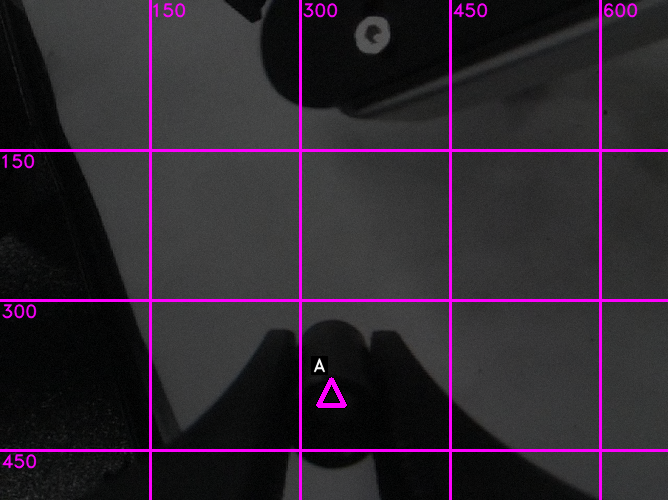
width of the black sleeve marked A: 16 millimetres.
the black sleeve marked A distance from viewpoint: 93 millimetres.
